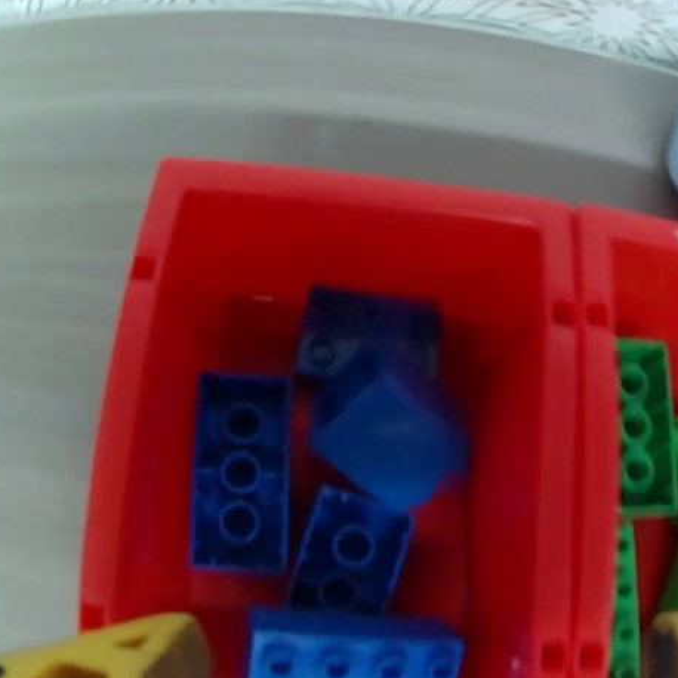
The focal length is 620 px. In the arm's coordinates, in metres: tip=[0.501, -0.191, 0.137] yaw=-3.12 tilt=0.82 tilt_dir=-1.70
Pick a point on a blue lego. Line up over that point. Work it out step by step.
Blue lego: at (357, 541)
Spot straight below the gripper: (372, 615)
Offset right in the picture: about -0.004 m
Offset up in the picture: about 0.023 m
Picture right, in the arm's axes = (cos(yaw), sin(yaw)) = (cos(-3.12), sin(-3.12)) = (-1.000, -0.022)
Picture up, in the arm's axes = (-sin(yaw), cos(yaw)) = (0.022, -1.000)
Move = offset right * picture right + offset up * picture up = -0.004 * (-1.000, -0.022) + 0.023 * (0.022, -1.000) = (0.005, -0.023) m
New position = tip + move = (0.501, -0.191) + (0.005, -0.023) = (0.506, -0.214) m
Distance to move = sqrt(0.005^2 + (-0.023)^2) = 0.024 m
Lined up to begin with (within 0.02 m)? 0.024 >= 0.02, so no
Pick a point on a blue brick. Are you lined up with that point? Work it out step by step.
Blue brick: at (324, 669)
Spot straight below the gripper: (372, 615)
Offset right in the picture: about -0.014 m
Offset up in the picture: about -0.016 m
Picture right, in the arm's axes = (cos(yaw), sin(yaw)) = (cos(-3.12), sin(-3.12)) = (-1.000, -0.022)
Picture up, in the arm's axes = (-sin(yaw), cos(yaw)) = (0.022, -1.000)
Move = offset right * picture right + offset up * picture up = -0.014 * (-1.000, -0.022) + (-0.016) * (0.022, -1.000) = (0.014, 0.016) m
New position = tip + move = (0.501, -0.191) + (0.014, 0.016) = (0.515, -0.175) m
Distance to move = sqrt(0.014^2 + 0.016^2) = 0.021 m
Lined up (within 0.02 m)? 0.021 >= 0.02, so no
